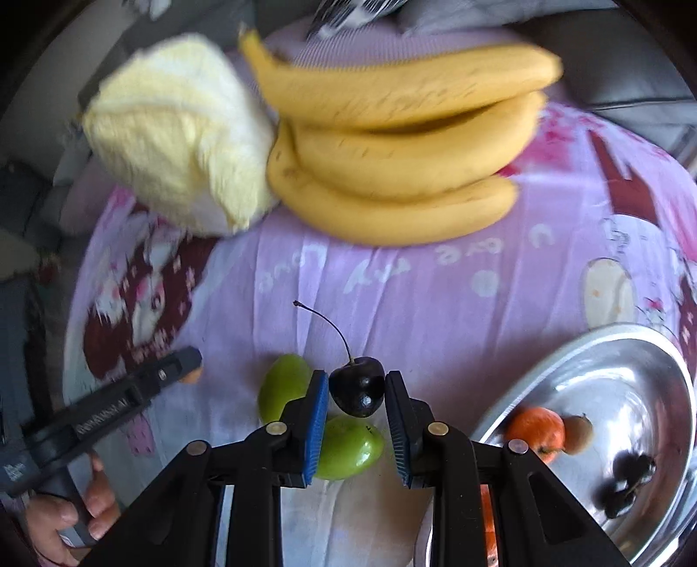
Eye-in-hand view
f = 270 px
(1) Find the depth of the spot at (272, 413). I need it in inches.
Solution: 5 inches
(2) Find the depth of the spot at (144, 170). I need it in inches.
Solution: 4 inches
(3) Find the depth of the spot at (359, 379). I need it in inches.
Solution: 5 inches
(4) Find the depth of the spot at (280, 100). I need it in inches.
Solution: 4 inches
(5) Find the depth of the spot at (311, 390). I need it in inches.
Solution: 4 inches
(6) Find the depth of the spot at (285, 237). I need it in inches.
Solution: 7 inches
